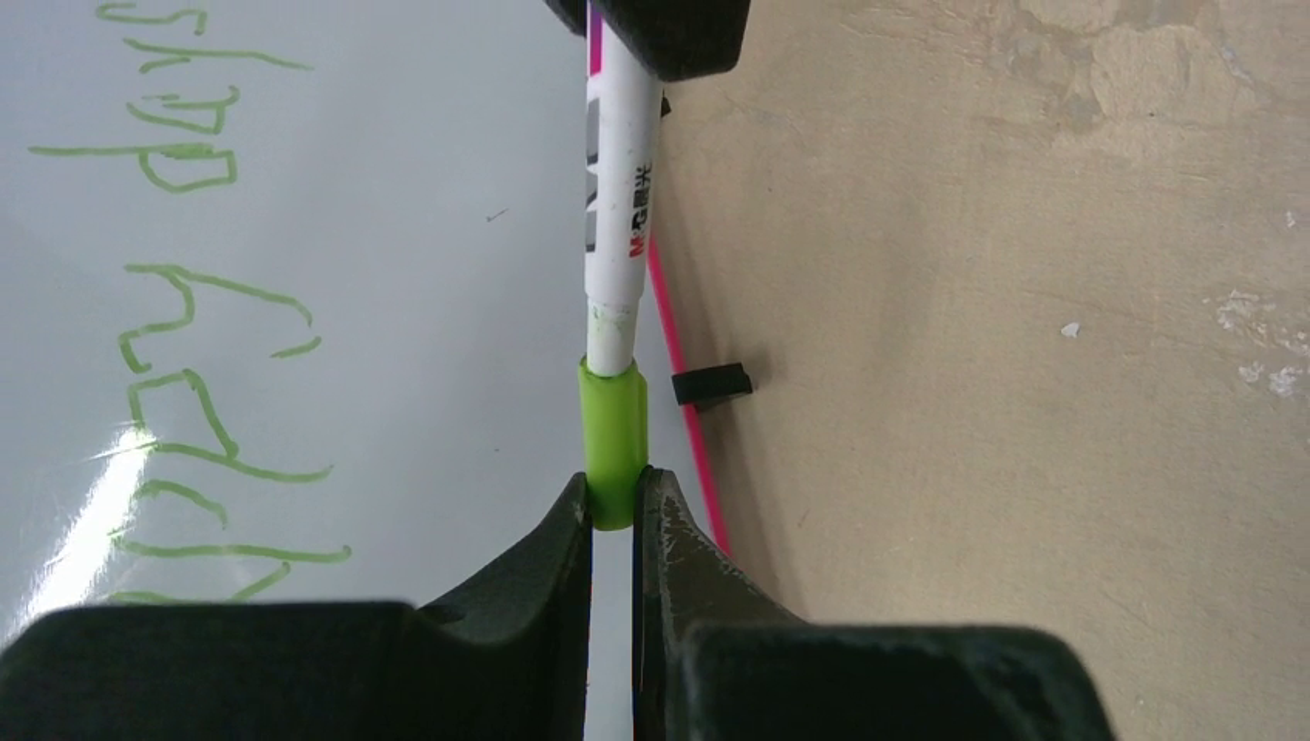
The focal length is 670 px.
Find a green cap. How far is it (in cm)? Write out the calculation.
Pixel: (612, 434)
Edges: (584, 445), (647, 443)
Apparent span = √((647 - 584)² + (445 - 443)²) = 63 px
Physical span ≈ 1.2 cm
Distance from the camera = focal length · physical span / apparent span = 670 · 1.2 / 63 = 12.8 cm
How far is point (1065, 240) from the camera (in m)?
0.241
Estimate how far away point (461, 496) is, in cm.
24.4
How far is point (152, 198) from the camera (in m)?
0.244
